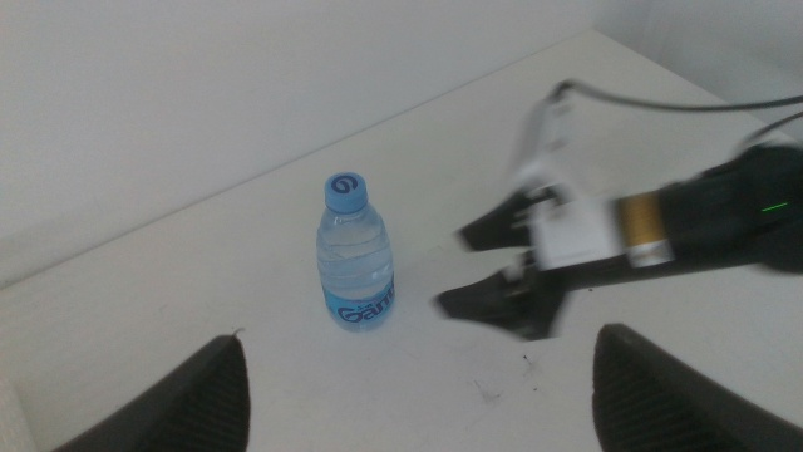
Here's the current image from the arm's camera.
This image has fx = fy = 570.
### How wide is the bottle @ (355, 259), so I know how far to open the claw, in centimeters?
Best guess: 6.0cm.

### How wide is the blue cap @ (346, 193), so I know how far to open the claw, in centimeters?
Best guess: 3.1cm.

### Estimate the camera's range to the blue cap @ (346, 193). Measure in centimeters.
41.4cm.

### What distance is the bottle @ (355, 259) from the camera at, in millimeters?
Looks like 449mm.

